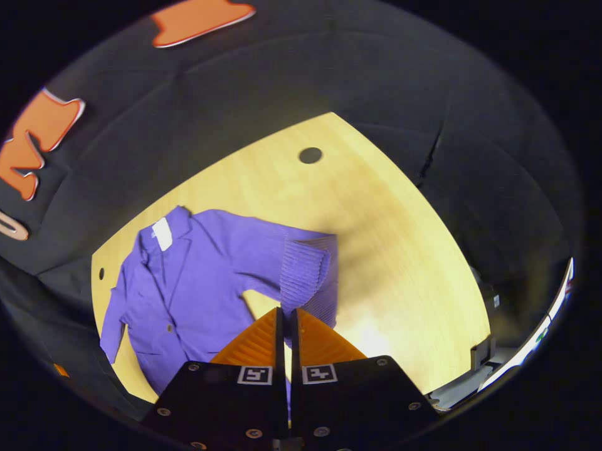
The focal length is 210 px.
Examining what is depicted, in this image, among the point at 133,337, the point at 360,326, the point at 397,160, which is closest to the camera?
the point at 360,326

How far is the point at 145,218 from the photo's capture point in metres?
0.48

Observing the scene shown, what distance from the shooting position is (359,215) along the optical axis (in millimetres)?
337

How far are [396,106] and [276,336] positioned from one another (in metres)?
0.63

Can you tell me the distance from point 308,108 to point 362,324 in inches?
20.43

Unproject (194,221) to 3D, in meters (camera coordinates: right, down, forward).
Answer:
(-0.240, -0.012, 0.413)

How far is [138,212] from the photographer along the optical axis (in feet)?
1.60

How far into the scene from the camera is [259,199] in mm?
402

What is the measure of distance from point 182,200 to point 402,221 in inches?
20.07

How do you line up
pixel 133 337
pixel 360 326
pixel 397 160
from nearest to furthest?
pixel 360 326, pixel 133 337, pixel 397 160

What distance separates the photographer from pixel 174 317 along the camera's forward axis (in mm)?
320

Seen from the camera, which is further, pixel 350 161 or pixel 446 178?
pixel 446 178

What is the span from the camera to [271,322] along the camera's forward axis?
11.5 centimetres

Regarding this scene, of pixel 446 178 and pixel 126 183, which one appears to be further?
pixel 446 178

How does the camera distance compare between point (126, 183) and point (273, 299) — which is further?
point (126, 183)

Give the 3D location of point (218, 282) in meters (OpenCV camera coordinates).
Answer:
(-0.150, 0.120, 0.334)

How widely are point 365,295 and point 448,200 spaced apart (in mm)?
776

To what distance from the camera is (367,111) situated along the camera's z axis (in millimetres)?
451

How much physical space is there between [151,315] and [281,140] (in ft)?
1.92

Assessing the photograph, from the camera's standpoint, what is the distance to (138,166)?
1.074 ft

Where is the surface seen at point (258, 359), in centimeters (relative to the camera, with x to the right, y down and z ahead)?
(-1.8, 7.3, 7.4)

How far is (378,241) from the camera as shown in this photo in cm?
31.0

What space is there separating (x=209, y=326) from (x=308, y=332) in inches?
11.15
